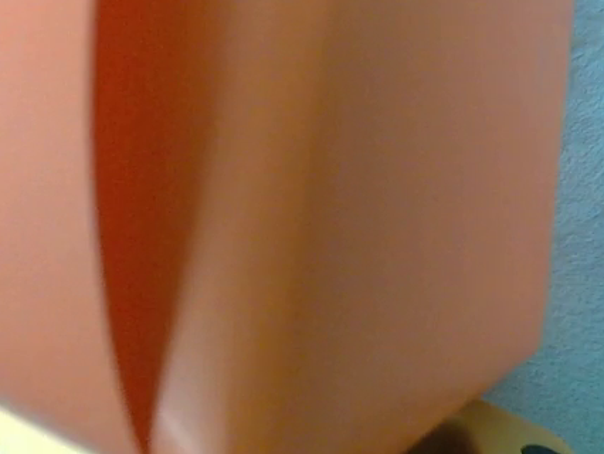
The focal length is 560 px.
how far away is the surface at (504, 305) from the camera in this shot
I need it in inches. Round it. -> 3 inches
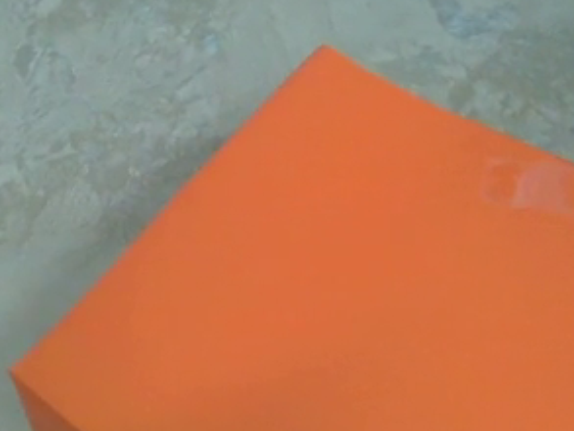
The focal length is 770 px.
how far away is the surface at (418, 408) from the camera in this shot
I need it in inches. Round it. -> 8 inches
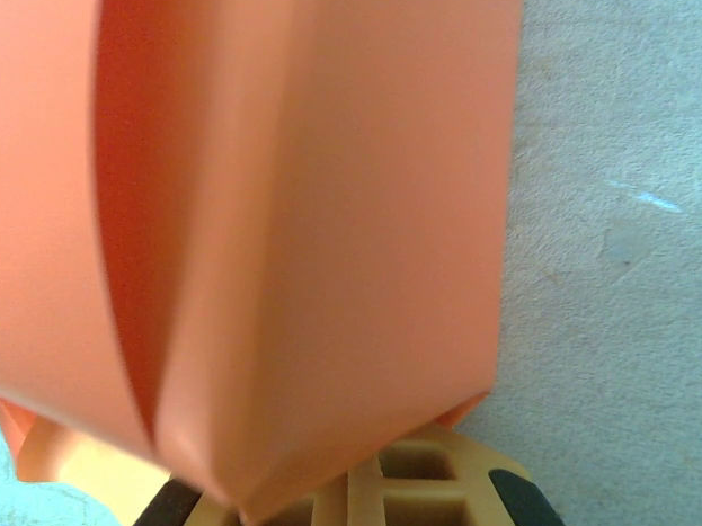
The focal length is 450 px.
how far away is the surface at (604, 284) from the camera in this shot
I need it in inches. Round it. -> 3 inches
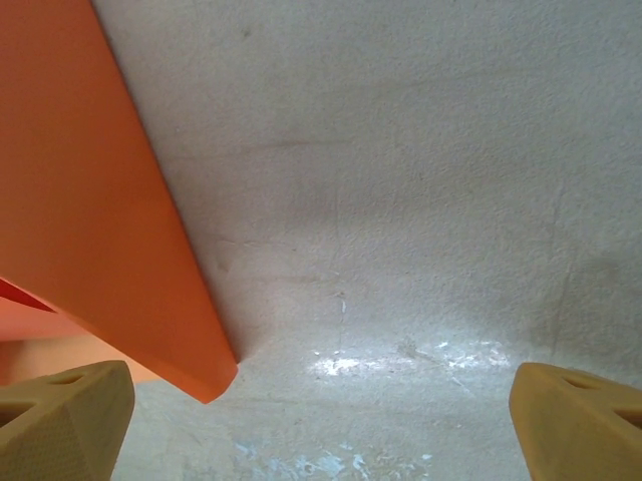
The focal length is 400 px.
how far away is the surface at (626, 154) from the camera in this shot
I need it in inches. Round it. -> 3 inches
